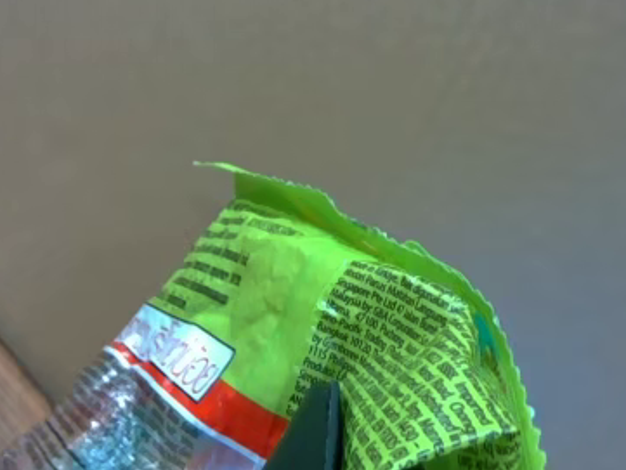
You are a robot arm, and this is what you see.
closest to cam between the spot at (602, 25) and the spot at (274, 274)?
spot at (274, 274)

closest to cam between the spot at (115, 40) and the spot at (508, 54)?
spot at (508, 54)

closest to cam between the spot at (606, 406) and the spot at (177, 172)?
spot at (606, 406)

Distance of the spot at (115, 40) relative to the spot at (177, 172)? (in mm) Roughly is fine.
68

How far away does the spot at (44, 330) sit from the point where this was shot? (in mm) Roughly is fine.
294

